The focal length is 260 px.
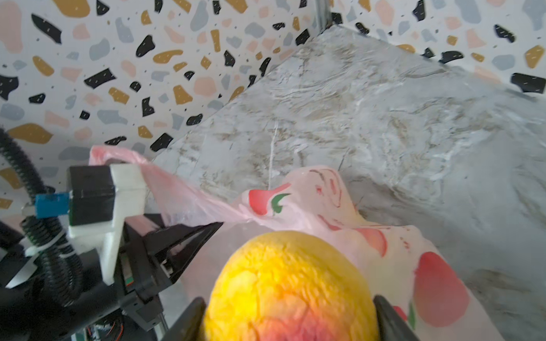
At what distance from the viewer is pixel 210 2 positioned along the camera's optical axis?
1.933 ft

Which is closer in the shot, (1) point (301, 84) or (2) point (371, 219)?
(2) point (371, 219)

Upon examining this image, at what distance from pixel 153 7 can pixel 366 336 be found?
641mm

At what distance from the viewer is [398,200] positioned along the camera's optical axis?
1.373 ft

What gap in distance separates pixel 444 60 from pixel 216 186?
0.575m

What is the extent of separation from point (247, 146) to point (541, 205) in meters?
0.503

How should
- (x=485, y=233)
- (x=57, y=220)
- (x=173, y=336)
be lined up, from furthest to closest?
(x=485, y=233)
(x=57, y=220)
(x=173, y=336)

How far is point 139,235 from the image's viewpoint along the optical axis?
24.5cm

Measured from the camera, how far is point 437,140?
45.5cm

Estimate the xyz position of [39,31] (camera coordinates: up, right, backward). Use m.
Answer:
(0.224, -0.397, -0.463)

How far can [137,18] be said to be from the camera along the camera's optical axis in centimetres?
53.1

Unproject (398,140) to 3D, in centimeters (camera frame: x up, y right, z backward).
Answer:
(5.3, 23.8, -47.7)

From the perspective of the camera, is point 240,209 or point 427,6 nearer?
point 240,209

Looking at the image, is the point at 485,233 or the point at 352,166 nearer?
the point at 485,233

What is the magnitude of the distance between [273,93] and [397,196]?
1.223 ft

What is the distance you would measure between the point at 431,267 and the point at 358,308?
0.684ft

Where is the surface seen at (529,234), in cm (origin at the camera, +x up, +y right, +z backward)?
(-8.2, 35.6, -34.1)

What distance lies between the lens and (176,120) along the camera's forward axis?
0.691 meters

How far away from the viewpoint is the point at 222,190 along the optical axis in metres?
0.527

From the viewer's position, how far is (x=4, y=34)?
1.448 ft

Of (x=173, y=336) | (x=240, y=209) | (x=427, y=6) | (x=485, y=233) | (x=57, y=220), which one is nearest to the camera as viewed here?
(x=173, y=336)

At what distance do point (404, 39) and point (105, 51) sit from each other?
66.9 centimetres

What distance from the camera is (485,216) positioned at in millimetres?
369
